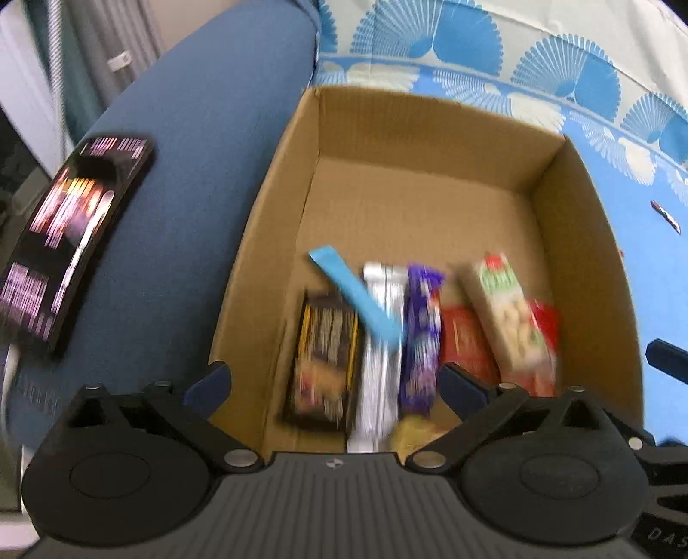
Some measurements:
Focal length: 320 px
The distance from the camera to point 537,433 comes out to 61 millimetres.
Point 272,312 has a depth from the camera of 245 millimetres.
The photo places point 226,108 at a depth of 234 millimetres.
The distance from the camera to point 120,517 comes out to 35 millimetres.
